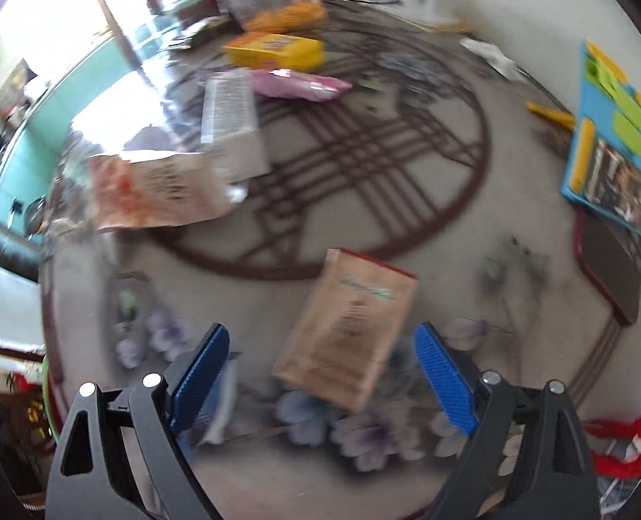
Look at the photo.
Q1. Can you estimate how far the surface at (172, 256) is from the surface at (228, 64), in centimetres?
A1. 30.8 centimetres

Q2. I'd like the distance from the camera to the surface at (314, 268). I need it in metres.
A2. 0.180 metres

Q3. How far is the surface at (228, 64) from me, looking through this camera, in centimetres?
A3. 28.9 centimetres

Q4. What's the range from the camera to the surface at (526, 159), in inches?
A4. 7.8 inches

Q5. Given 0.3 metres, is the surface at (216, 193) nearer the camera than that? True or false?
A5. true

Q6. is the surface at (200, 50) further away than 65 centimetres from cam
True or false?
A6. false

